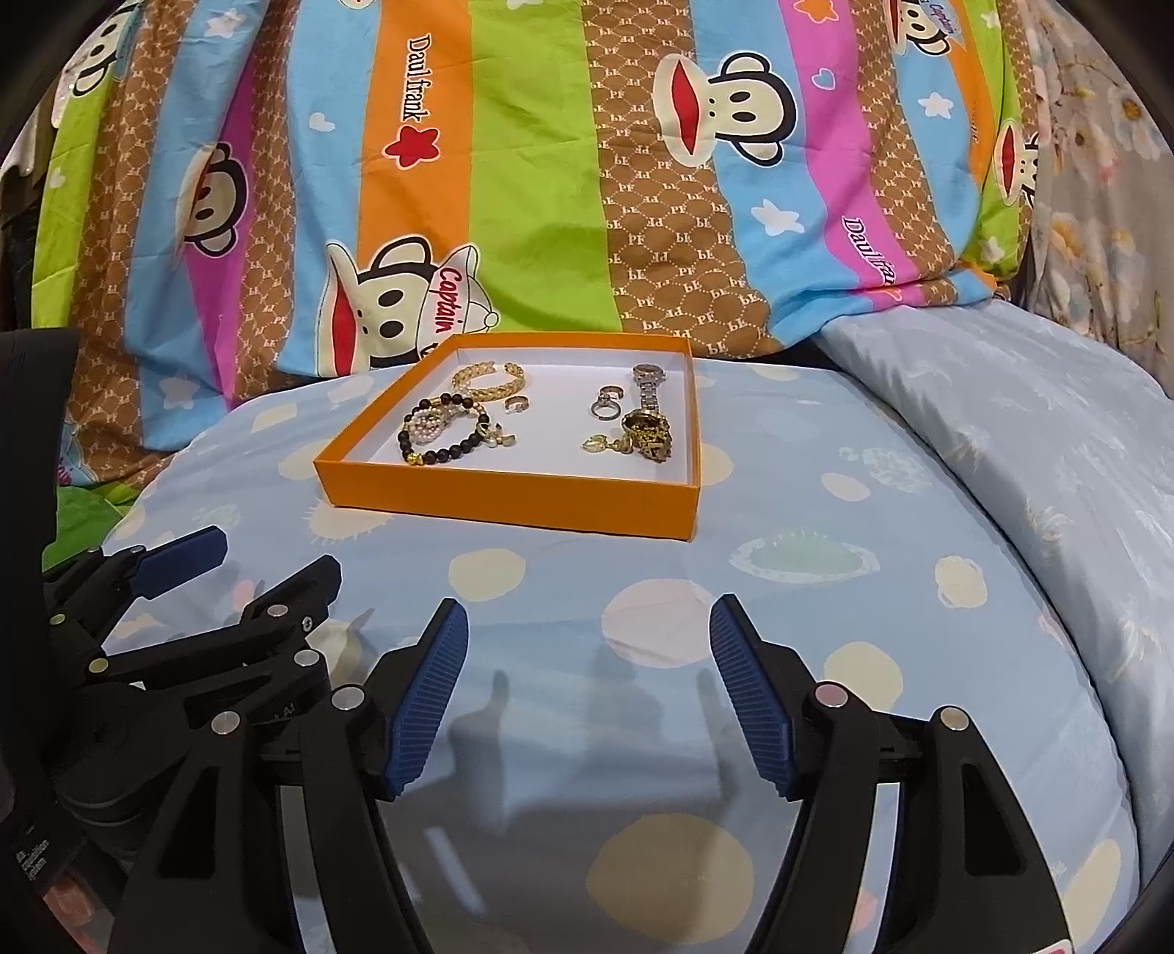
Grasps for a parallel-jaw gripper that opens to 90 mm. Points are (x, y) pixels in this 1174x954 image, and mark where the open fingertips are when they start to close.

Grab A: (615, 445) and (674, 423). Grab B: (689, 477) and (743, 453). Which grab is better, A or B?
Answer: A

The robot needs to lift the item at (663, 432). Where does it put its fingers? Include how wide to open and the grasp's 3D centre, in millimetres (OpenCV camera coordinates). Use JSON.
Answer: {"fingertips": [[619, 447], [679, 428]], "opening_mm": 44, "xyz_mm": [37, -34, 272]}

